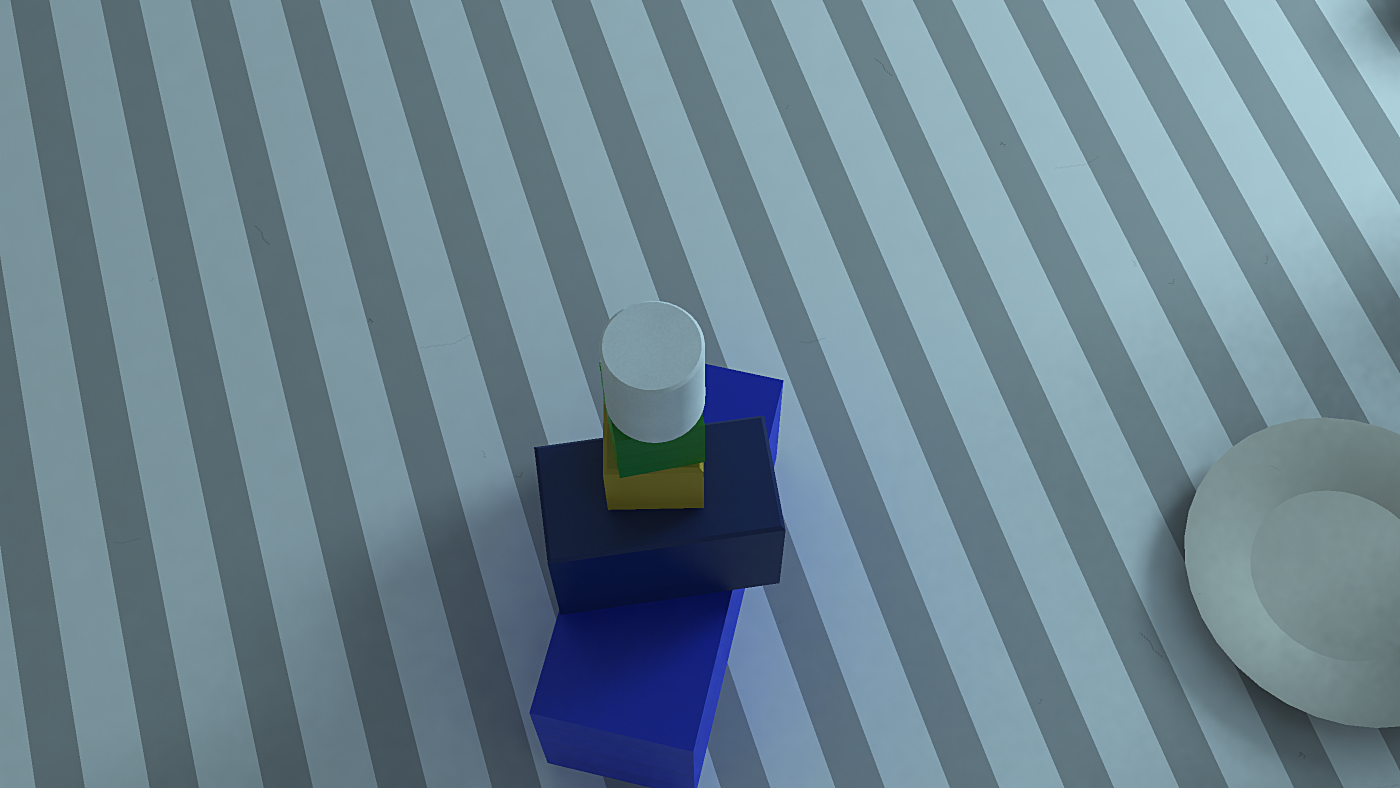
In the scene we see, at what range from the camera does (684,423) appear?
52.7 centimetres

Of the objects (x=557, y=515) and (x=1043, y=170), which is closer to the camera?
(x=557, y=515)

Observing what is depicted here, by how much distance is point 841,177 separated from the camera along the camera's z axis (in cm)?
81.8

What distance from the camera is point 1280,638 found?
706 millimetres

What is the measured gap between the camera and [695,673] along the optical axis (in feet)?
2.054

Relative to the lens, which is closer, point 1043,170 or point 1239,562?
point 1239,562

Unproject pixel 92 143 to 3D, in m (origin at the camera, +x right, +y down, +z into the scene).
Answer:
(-0.306, -0.126, 0.830)

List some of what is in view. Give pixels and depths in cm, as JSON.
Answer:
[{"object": "cylinder", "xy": [653, 371], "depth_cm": 50.3}]

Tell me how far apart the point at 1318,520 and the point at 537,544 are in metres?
0.348

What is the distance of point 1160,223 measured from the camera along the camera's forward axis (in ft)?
2.644

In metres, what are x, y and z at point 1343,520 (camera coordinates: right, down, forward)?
(0.286, 0.056, 0.732)

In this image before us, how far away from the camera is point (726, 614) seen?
636 mm

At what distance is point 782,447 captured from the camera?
75.4 centimetres

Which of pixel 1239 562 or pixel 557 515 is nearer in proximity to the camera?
pixel 557 515

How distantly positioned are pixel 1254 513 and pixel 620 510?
0.308 metres

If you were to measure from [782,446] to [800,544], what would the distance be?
0.159ft

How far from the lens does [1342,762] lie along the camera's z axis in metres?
0.689

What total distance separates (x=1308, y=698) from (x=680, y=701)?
270mm
